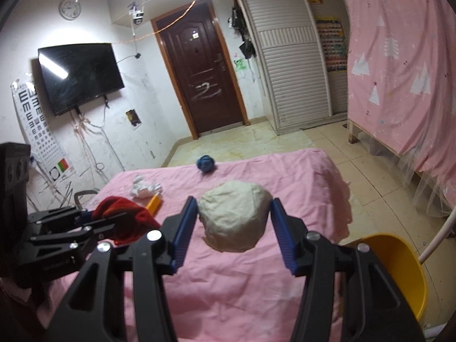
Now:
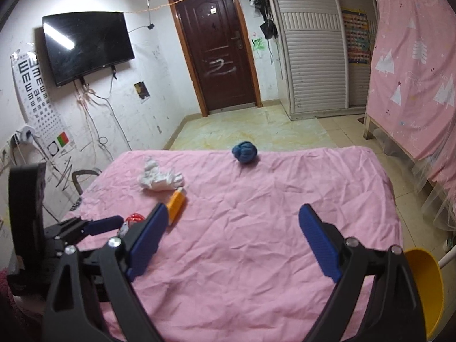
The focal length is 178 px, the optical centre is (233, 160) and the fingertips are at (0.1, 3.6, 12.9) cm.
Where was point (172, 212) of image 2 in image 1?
[151, 210]
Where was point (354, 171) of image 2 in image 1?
[289, 167]
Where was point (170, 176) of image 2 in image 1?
[151, 186]
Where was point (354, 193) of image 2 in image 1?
[285, 184]
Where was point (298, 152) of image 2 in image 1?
[248, 160]
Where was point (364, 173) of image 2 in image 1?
[297, 168]
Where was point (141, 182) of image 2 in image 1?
[131, 192]
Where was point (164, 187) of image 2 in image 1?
[147, 194]
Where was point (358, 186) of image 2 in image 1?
[289, 179]
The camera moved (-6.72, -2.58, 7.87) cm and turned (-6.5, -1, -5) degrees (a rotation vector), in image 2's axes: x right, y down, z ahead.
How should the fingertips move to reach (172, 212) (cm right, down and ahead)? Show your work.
Match in image 1: (151, 210)
Lens distortion: significant, but it mostly cancels in the depth
With the camera's turn undone = (151, 210) rotated by (6.5, 1, 5) degrees = (153, 182)
Disparity in y = 182 − 212 = -30 px
Pixels from centre = 182 − 160 = 22 px
Depth = (focal length × move down − pixels from centre × move ahead) ÷ disparity = (178 × (-2.58) − 22 × 7.87) ÷ (-30) = (-459.24 − 173.14) ÷ (-30) = -632.38 ÷ (-30) = 21.1 cm
Right of the camera ≈ -7.8 cm
Down from the camera ≈ 6.7 cm
From the fingertips = (right, down, depth) − fingertips = (-7.8, 6.7, 21.1) − (0.1, 3.6, 12.9) = (-7.9, 3.1, 8.2) cm
Would closing now pinch that exact spot? no
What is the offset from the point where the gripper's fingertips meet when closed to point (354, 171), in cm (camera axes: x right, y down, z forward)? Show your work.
Match in image 1: (289, 167)
Lens distortion: too large to triangulate
Estimated depth ≈ 20.0 cm
Right of the camera ≈ 16.3 cm
Down from the camera ≈ 1.5 cm
From the fingertips = (right, down, depth) − fingertips = (16.3, 1.5, 20.0) − (0.1, 3.6, 12.9) = (16.2, -2.1, 7.1) cm
Would closing now pinch that exact spot? no
